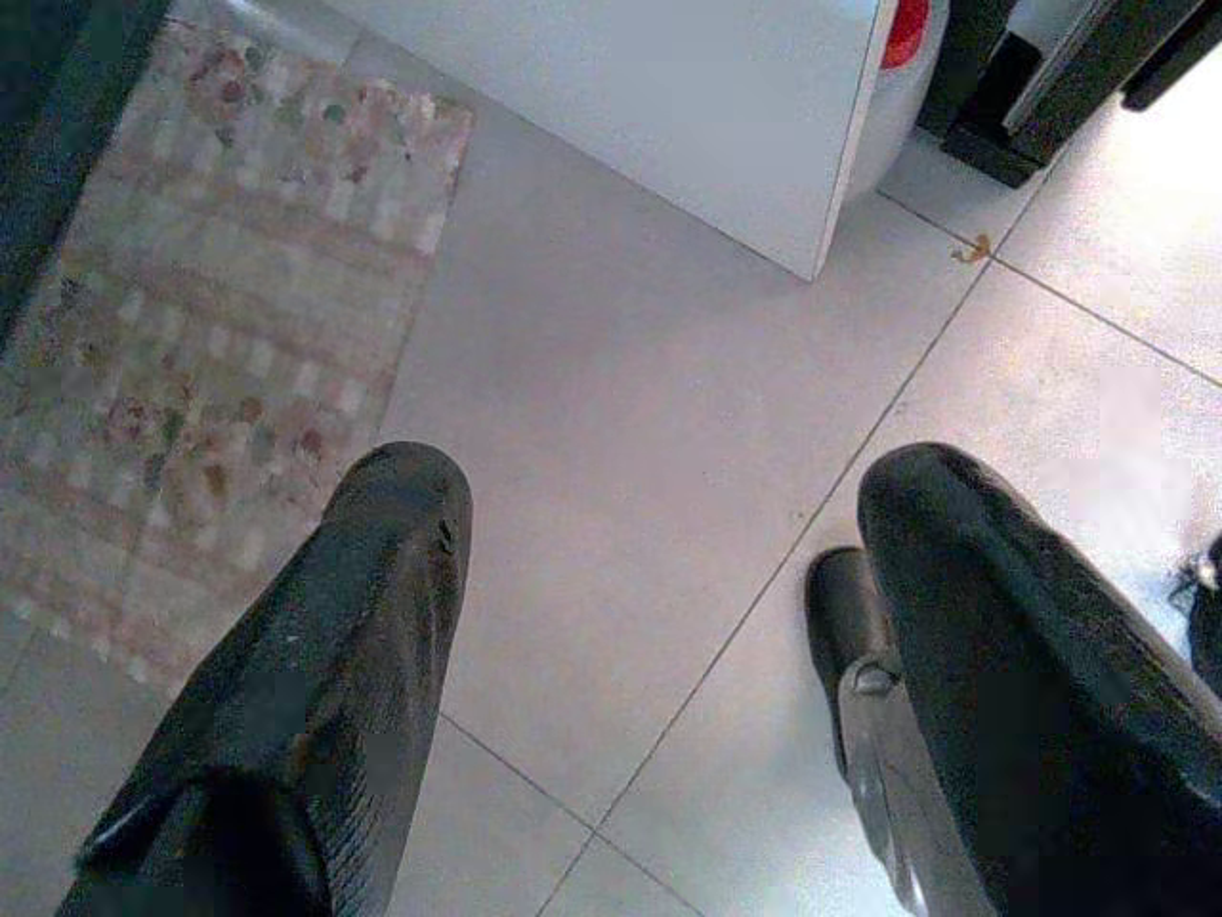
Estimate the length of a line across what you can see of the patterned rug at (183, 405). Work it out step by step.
Physical span ≈ 58.8 cm
Edges: (70, 637), (345, 76)
Span in the image = √((345 - 70)² + (637 - 76)²) = 625 px
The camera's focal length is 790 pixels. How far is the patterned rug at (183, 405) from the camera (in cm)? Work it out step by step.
Depth = focal length × physical span / span in the image = 790 × 58.8 / 625 = 74.3 cm
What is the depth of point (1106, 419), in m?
0.574
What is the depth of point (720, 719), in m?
0.626
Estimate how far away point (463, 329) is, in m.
0.669
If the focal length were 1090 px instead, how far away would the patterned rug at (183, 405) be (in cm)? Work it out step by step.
Depth = focal length × physical span / span in the image = 1090 × 58.8 / 625 = 102.5 cm
